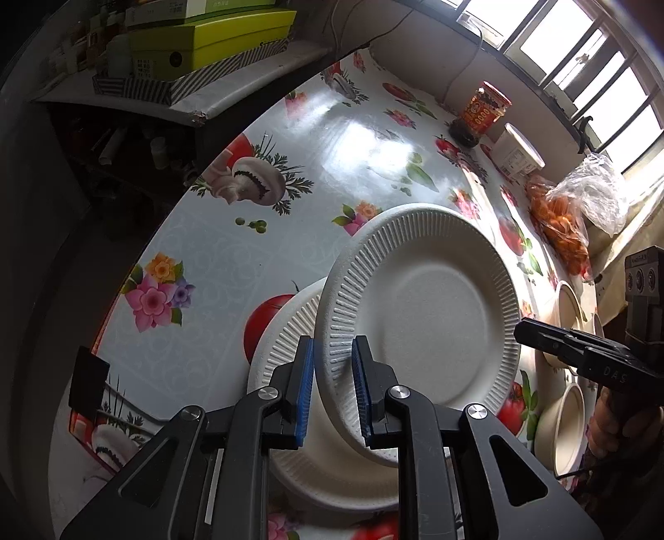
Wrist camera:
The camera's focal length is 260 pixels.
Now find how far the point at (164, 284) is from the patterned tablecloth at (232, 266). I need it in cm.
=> approx. 5.3 centimetres
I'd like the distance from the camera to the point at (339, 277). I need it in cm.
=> approx. 12.8 centimetres
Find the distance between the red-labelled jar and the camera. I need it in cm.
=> approx. 31.9 centimetres
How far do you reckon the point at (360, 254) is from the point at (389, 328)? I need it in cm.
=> approx. 4.7 centimetres
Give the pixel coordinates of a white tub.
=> (518, 154)
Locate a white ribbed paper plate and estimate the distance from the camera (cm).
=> (431, 316), 15.5 centimetres
